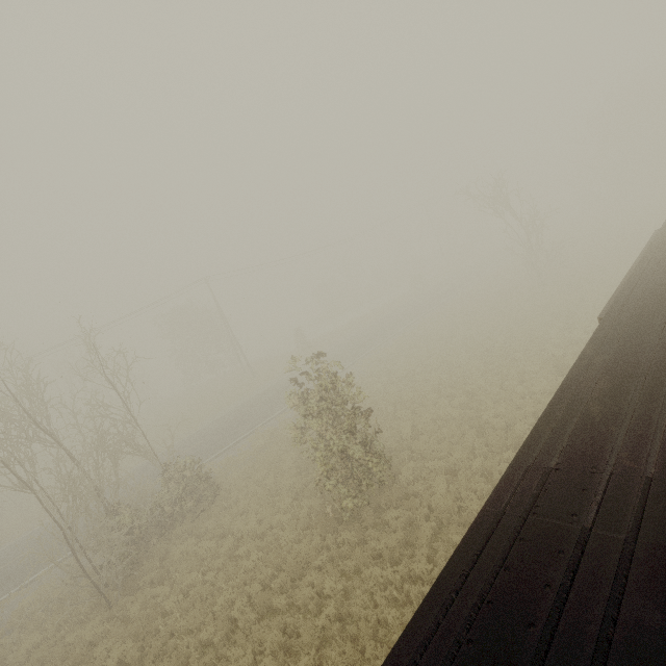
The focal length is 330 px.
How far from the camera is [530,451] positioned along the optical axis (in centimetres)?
418

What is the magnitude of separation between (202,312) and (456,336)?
33.4 metres

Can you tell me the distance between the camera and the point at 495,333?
21391 mm

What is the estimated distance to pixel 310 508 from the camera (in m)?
13.1

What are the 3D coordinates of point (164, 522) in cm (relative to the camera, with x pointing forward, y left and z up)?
(1480, 747, -844)

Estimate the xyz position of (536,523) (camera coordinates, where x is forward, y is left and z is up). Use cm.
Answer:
(317, -194, -182)

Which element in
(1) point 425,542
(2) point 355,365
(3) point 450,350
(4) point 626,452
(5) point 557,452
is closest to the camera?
(4) point 626,452

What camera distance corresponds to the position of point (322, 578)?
9.83m

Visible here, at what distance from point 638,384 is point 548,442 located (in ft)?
4.62

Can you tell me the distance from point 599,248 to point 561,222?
2995 centimetres

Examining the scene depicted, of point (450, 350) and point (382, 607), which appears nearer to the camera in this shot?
point (382, 607)

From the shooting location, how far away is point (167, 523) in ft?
48.6

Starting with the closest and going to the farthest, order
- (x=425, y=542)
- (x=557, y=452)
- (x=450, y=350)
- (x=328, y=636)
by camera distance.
(x=557, y=452) < (x=328, y=636) < (x=425, y=542) < (x=450, y=350)

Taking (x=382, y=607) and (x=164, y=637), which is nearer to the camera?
(x=382, y=607)

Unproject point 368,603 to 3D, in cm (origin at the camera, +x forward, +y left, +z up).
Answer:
(865, -93, -701)

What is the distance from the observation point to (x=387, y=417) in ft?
57.1

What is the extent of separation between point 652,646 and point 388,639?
315 inches

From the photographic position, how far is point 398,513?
11016mm

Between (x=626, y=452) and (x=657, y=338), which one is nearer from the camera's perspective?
(x=626, y=452)

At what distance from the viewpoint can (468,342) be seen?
872 inches

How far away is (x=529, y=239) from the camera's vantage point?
2661 centimetres
